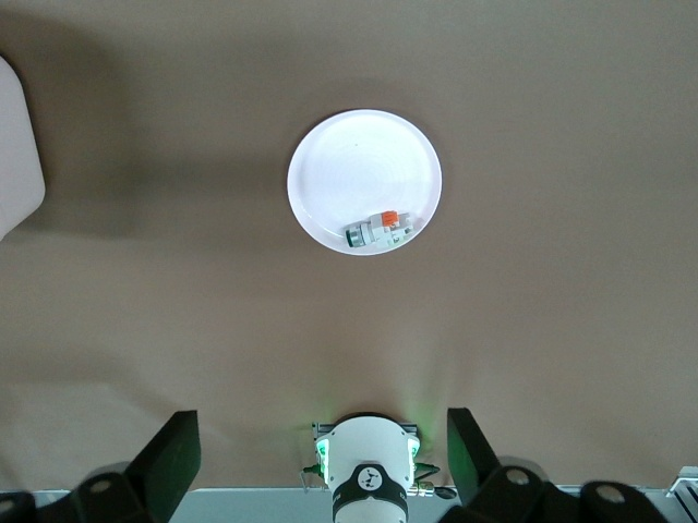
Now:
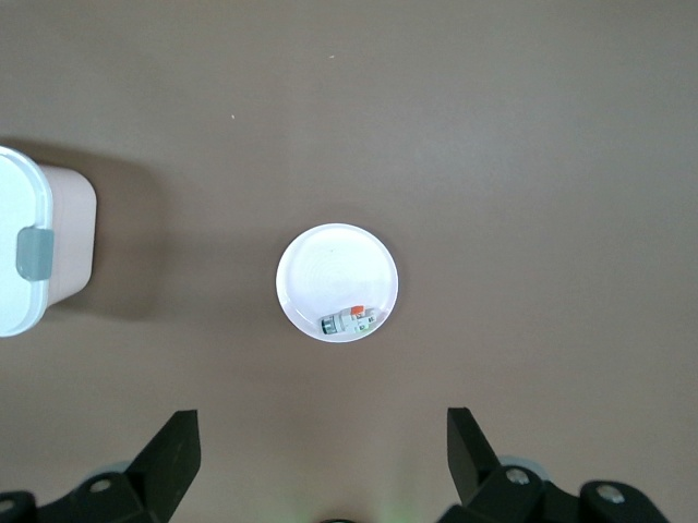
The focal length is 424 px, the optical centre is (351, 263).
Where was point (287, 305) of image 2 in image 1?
[302, 215]
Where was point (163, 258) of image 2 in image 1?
[134, 161]
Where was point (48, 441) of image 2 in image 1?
[52, 361]
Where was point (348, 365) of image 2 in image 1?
[376, 276]
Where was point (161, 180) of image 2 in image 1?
[108, 49]
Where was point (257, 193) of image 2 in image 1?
[251, 65]
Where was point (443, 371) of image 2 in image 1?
[484, 277]
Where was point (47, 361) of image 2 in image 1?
[22, 285]
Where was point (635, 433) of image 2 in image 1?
[677, 329]
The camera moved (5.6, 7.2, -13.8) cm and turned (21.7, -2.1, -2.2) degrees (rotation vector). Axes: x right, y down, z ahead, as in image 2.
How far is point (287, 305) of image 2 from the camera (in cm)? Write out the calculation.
In image 1: (302, 215)
Lens distortion: small
Corrected for the turn = (302, 215) rotated by (-21.7, 2.1, 2.2) degrees = (315, 377)
Parallax in y = 377 - 305 = 72 px
Pixels from centre = 377 - 263 = 114 px
Depth = (focal length · move down - pixels from centre · move ahead) / parallax = (424 · 7.2 - 114 · (-13.8)) / 72 = (3052.8 - (-1573.2)) / 72 = 4626 / 72 = 64.2 cm
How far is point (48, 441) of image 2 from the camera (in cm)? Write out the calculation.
In image 1: (52, 361)
Lens distortion: small
Corrected for the turn = (52, 361) rotated by (-21.7, 2.1, 2.2) degrees = (18, 536)
Parallax in y = 536 - 441 = 95 px
Pixels from centre = 536 - 263 = 273 px
Depth = (focal length · move down - pixels from centre · move ahead) / parallax = (424 · 7.2 - 273 · (-13.8)) / 95 = (3052.8 - (-3767.4)) / 95 = 6820.2 / 95 = 71.8 cm
